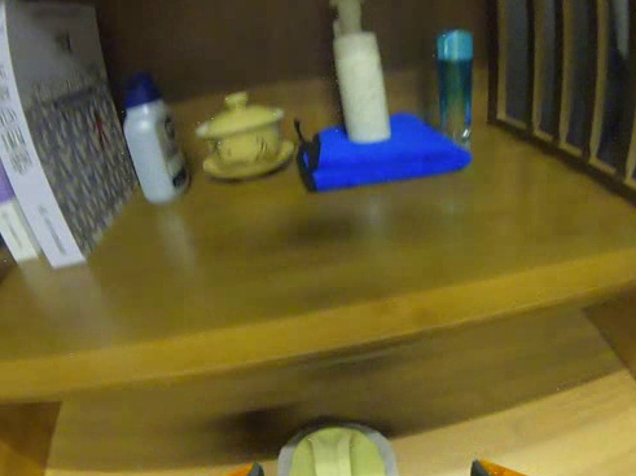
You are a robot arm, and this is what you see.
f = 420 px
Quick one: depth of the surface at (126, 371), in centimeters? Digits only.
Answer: 19.2
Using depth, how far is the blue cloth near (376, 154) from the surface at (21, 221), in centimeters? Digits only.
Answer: 31.5
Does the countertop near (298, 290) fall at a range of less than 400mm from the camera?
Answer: Yep.
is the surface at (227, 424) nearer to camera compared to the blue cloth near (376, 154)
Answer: Yep.
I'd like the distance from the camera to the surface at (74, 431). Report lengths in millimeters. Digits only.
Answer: 281
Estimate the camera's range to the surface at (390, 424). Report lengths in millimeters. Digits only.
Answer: 258
